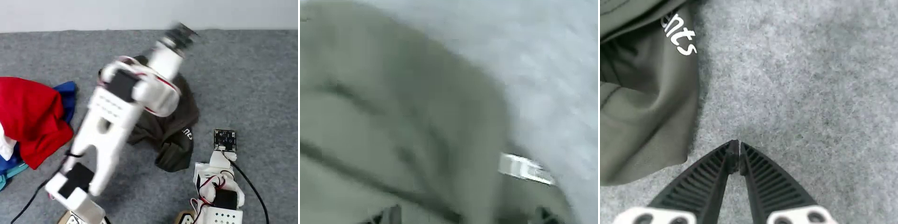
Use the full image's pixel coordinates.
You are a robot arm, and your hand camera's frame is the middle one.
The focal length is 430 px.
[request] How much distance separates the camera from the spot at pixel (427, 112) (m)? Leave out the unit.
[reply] 0.313
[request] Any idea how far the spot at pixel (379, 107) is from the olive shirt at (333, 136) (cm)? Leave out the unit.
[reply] 3.9
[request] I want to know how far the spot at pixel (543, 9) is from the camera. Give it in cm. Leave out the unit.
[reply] 32.7
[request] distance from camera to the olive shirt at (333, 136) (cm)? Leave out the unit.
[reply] 31.0
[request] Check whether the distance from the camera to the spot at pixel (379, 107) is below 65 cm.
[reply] Yes
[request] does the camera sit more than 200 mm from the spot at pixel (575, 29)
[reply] Yes
